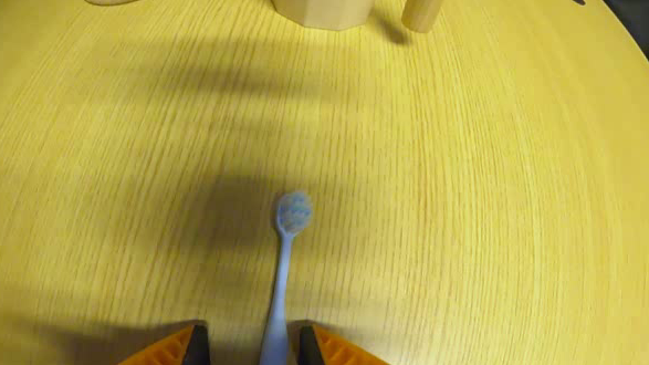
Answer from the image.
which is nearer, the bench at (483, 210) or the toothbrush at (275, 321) The closer one is the toothbrush.
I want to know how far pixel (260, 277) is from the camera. Its depth is about 6.0 inches.
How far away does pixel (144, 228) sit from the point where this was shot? That's 6.0 inches.
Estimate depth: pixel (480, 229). Estimated at 7.0 inches.
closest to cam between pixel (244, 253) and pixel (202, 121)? Pixel (244, 253) is nearer.
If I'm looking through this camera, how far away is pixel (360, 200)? Somewhere near 6.9 inches.
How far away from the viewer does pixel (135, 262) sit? 5.7 inches or so.
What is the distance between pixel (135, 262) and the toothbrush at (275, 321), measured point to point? They're about 2.8 inches apart.
